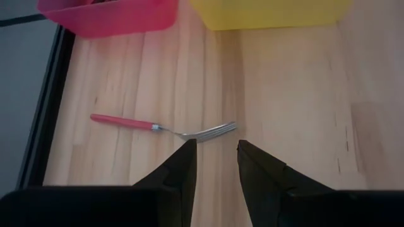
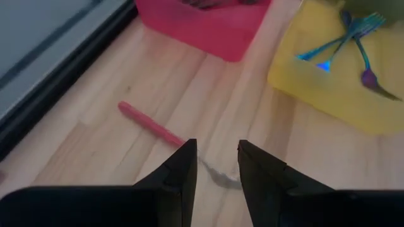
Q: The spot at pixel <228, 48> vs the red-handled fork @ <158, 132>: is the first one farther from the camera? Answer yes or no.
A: yes
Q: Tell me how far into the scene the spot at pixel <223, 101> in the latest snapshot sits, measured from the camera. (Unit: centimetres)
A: I'd say 26.7cm.
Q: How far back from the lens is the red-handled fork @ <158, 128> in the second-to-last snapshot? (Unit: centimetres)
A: Maybe 24.9cm.
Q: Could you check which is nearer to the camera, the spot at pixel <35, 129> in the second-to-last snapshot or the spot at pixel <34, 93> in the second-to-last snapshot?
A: The spot at pixel <35, 129> in the second-to-last snapshot is nearer the lens.
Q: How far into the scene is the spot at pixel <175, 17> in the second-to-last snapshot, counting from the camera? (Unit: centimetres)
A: 30.0cm from the camera.
